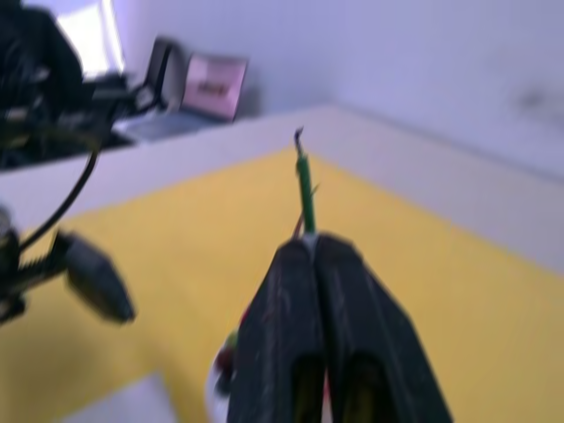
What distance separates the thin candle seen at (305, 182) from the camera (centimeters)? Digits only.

10.0

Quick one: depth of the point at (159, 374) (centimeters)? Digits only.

24.7

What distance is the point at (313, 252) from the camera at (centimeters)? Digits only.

8.5

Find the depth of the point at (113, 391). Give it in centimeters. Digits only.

23.6

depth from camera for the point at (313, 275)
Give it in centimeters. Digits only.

7.4

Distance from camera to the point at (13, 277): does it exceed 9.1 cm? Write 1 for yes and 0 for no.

1

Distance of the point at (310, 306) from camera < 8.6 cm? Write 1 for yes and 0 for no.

1

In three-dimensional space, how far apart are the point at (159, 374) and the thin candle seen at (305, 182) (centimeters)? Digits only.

21.4

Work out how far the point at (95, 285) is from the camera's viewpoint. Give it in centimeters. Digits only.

16.9

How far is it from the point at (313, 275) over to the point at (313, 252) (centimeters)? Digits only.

1.1

